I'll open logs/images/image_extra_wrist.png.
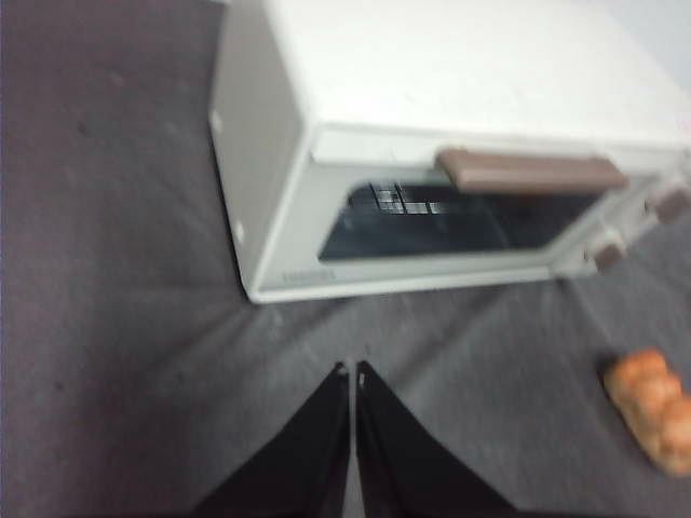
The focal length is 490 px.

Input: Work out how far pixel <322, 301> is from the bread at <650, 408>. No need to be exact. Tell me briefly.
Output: About 29 centimetres, straight-line.
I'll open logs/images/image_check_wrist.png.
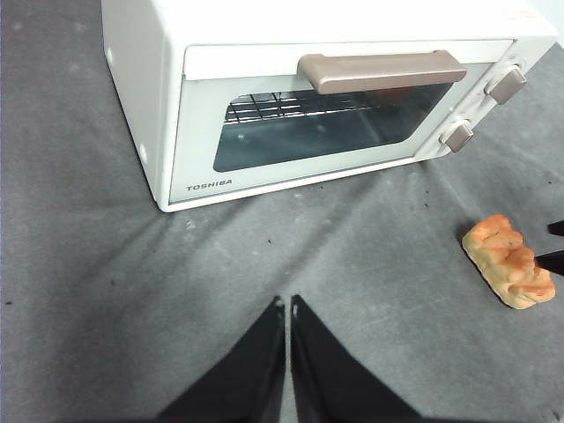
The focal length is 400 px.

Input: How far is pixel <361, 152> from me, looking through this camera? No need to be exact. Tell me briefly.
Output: Estimated at 43 centimetres.
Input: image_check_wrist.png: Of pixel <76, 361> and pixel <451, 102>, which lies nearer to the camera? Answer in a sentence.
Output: Pixel <76, 361> is closest.
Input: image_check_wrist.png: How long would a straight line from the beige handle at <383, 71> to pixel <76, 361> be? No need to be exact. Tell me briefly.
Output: Estimated: 30 centimetres.
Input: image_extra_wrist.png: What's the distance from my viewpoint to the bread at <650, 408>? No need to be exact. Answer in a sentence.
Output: The depth is 42 centimetres.
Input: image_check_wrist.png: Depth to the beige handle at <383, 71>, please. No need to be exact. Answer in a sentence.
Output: I'd estimate 27 centimetres.
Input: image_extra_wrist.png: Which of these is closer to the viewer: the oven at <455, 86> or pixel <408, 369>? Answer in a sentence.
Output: The oven at <455, 86> is the nearer one.
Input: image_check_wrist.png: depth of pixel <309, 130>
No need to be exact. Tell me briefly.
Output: Close to 46 centimetres.
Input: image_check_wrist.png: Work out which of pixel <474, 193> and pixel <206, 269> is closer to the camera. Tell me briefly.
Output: Looks like pixel <206, 269>.
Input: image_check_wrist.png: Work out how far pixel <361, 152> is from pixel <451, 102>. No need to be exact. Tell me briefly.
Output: Close to 10 centimetres.
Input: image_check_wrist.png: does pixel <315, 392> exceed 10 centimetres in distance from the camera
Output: No.
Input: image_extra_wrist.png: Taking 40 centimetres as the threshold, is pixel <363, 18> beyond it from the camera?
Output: No.
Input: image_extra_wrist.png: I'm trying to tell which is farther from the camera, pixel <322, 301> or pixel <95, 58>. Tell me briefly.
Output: Farther: pixel <95, 58>
